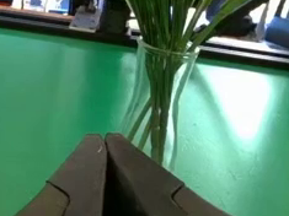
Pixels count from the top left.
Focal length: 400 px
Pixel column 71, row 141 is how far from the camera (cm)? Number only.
43.0
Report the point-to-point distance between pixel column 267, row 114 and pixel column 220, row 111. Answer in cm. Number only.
6.9
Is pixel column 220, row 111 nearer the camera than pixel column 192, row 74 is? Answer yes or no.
Yes.
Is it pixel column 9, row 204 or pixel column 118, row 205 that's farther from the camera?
pixel column 9, row 204
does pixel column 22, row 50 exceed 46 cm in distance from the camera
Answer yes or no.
Yes.
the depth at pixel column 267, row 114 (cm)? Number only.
60.2
